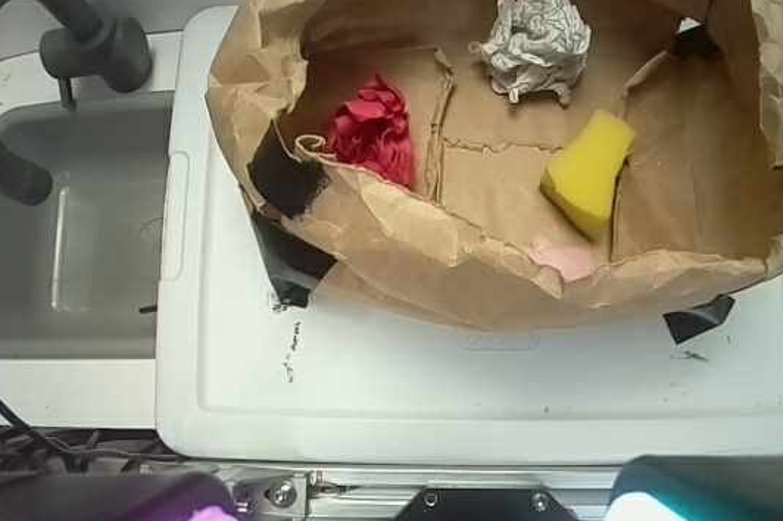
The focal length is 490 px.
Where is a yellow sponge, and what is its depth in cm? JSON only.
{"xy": [579, 177], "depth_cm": 26.0}
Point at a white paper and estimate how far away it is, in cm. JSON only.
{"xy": [537, 44], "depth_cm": 26.2}
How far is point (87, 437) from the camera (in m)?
0.31
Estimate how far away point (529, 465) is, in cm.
28.1
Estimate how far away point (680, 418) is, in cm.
27.8
